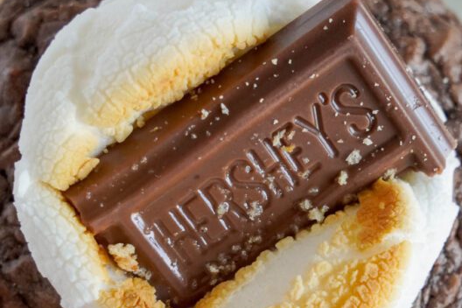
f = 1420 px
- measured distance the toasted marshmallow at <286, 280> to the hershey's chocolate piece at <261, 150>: 0.5 inches
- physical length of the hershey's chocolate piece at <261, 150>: 1.3 inches
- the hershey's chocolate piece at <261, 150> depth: 5.4 inches
